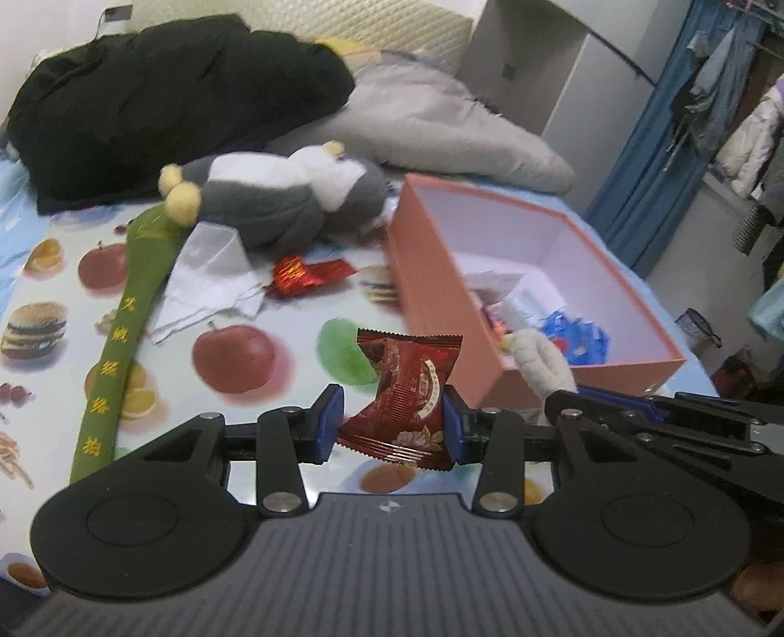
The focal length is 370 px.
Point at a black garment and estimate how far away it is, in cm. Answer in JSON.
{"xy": [107, 111], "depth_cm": 37.1}
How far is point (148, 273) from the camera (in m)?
0.32
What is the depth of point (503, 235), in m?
0.59
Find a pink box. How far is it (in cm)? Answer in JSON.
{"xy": [469, 215], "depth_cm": 54.6}
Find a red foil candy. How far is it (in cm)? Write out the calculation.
Pixel: (295, 277)
Edge pixels: (273, 276), (348, 276)
Size in pixels = 348 - 273 = 75 px
Real size ~ 9.0 cm
Distance from the camera = focal length * real size / size in pixels = 370 * 9.0 / 75 = 44.4 cm
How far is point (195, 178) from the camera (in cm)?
39.8
